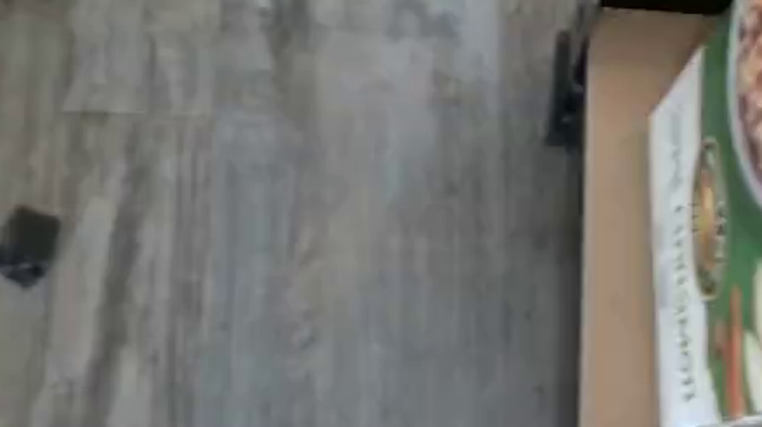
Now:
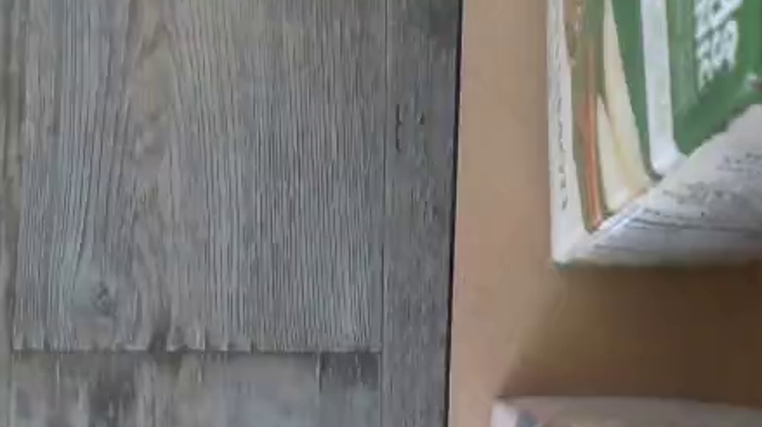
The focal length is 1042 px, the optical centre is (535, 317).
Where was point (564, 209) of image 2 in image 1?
[689, 400]
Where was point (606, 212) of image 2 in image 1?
[752, 412]
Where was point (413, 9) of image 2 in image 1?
[518, 228]
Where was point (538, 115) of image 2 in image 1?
[646, 322]
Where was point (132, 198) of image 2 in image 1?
[289, 382]
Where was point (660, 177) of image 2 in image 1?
out of view
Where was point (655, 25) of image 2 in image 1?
out of view
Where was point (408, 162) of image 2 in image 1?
[515, 350]
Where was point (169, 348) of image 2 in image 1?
out of view
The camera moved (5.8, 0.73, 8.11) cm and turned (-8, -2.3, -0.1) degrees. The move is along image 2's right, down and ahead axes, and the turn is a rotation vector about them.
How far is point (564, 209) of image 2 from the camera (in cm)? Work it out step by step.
Match in image 1: (689, 400)
Lens distortion: small
With the camera's turn undone = (689, 400) rotated by (8, 2.3, 0.1) degrees = (732, 255)
Parallax in x = 732 − 564 = 168 px
Pixels from centre = 732 − 535 = 197 px
Depth = (focal length × move right − pixels from centre × move ahead) / parallax = (1042 × 5.8 − 197 × 8.11) / 168 = (6043.6 − 1597.67) / 168 = 4445.93 / 168 = 26.5 cm
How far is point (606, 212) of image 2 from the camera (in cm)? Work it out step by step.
Match in image 1: (752, 412)
Lens distortion: small
With the camera's turn undone = (752, 412) rotated by (8, 2.3, 0.1) degrees = (795, 267)
Parallax in x = 795 − 606 = 189 px
Pixels from centre = 795 − 535 = 260 px
Depth = (focal length × move right − pixels from centre × move ahead) / parallax = (1042 × 5.8 − 260 × 8.11) / 189 = (6043.6 − 2108.6) / 189 = 3935 / 189 = 20.8 cm
